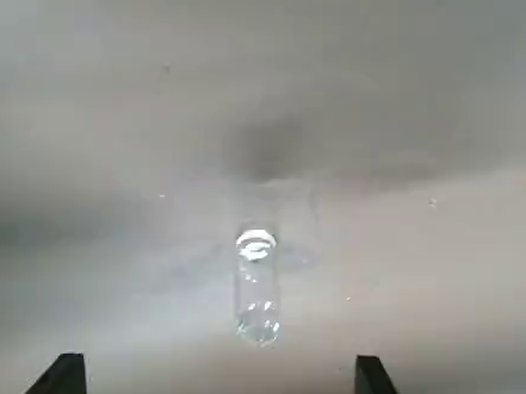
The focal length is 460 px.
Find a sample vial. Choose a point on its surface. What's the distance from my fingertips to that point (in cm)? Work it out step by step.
Where the fingertips would meet: pixel (223, 362), depth ≈ 15.6 cm
Sample vial: pixel (257, 287), depth ≈ 32.6 cm
Ahead = object depth − fingertip depth = 32.6 − 15.6 = 17.0 cm
Right of the fingertips ≈ 1.5 cm
Down from the fingertips ≈ 0.2 cm
Distance = √(ahead² + right² + down²) = √(17.0² + 1.5² + 0.2²) = 17.1 cm
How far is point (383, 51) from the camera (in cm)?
21.6
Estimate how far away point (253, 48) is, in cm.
21.4
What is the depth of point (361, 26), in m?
0.208
